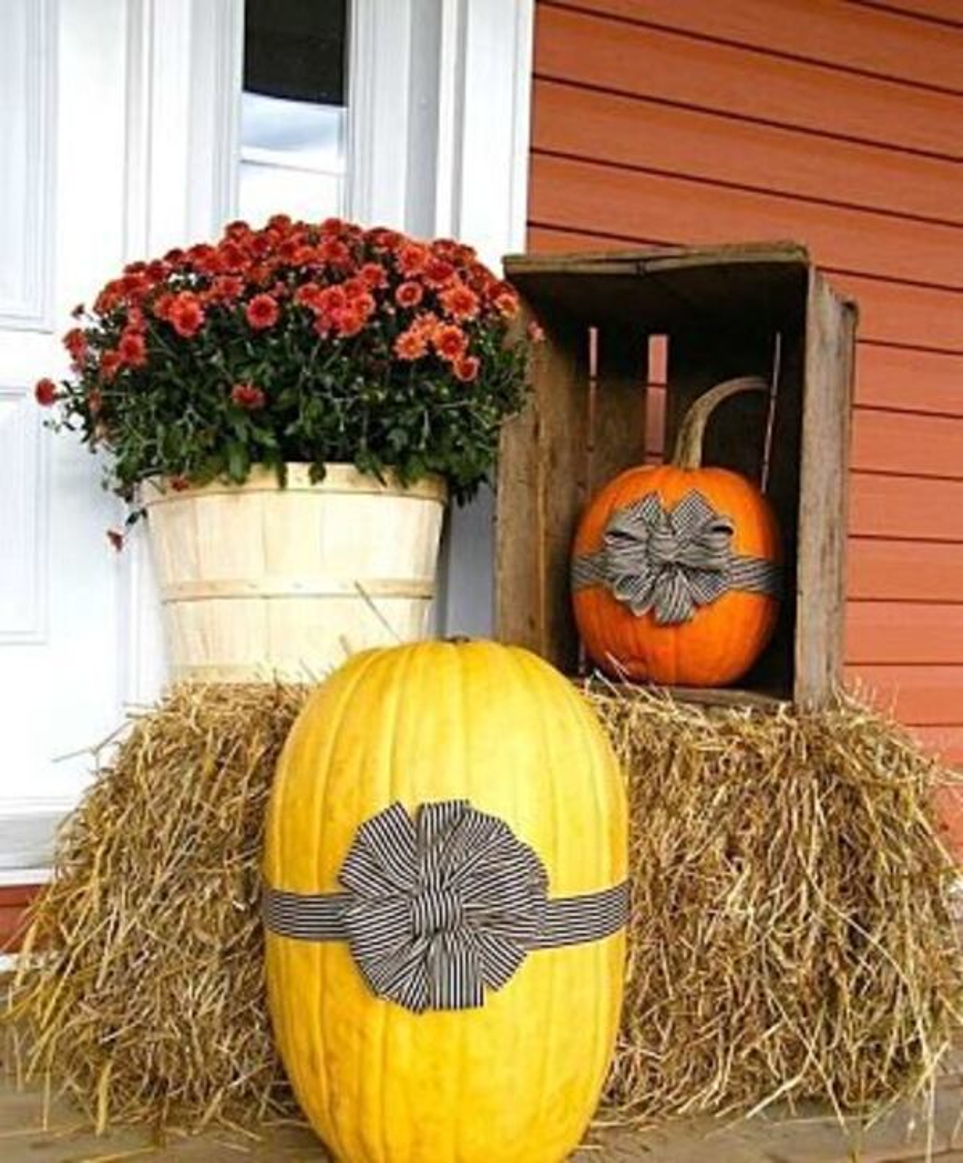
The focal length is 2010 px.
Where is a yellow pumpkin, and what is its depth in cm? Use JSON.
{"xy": [543, 1003], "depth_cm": 168.2}
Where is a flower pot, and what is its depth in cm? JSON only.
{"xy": [291, 570], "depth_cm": 199.9}
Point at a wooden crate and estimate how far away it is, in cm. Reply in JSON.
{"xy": [743, 432], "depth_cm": 231.7}
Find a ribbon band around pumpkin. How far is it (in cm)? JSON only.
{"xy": [442, 907], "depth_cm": 165.7}
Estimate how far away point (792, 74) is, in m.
2.652
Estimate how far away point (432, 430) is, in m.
2.036
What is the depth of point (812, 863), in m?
1.873
